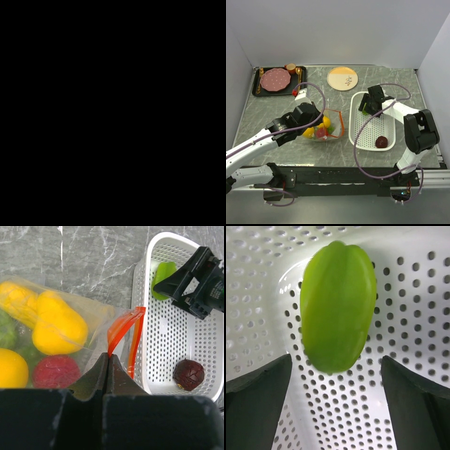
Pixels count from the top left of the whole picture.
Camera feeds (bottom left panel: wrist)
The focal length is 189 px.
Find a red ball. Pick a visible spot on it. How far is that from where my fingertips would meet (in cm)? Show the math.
Where the fingertips would meet: at (110, 358), depth ≈ 14.9 cm
Red ball: at (56, 371), depth ≈ 25.7 cm
Forward = object depth − fingertip depth = 25.7 − 14.9 = 10.8 cm
Right of the fingertips ≈ -7.9 cm
Down from the fingertips ≈ 3.0 cm
Total distance = √(forward² + right² + down²) = √(10.8² + (-7.9)² + 3.0²) = 13.7 cm
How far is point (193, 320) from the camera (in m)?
0.508
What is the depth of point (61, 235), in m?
0.356
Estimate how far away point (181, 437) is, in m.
0.029
